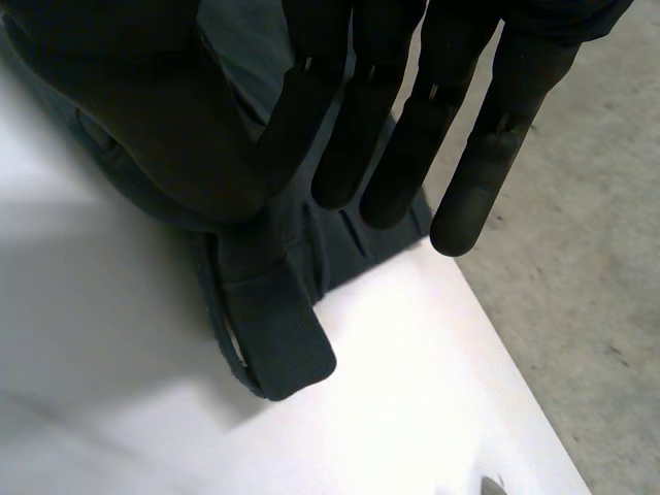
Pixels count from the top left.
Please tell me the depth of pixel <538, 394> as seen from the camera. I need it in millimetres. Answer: 512 millimetres
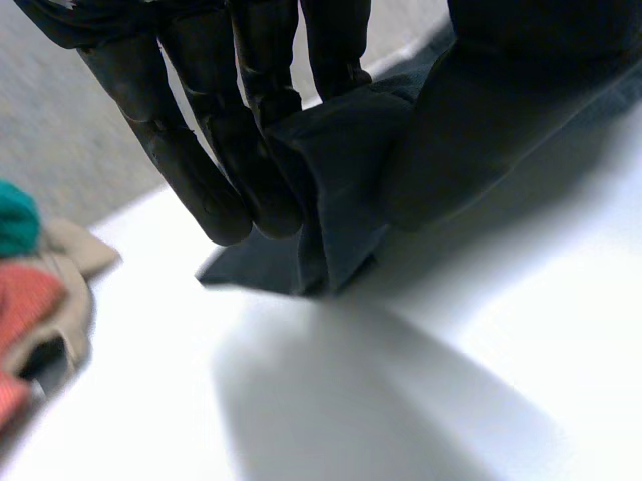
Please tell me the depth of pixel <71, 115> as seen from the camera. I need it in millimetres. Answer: 543 millimetres
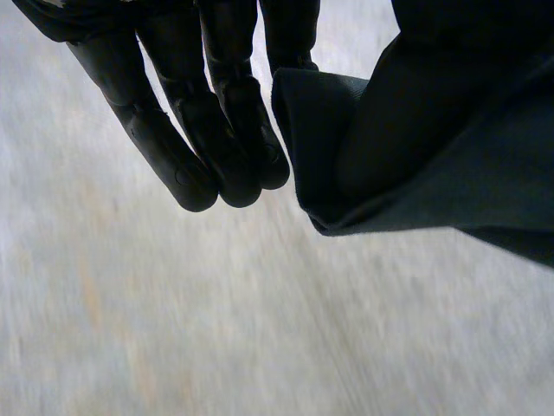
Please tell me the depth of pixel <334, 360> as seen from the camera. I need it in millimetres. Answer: 583 millimetres
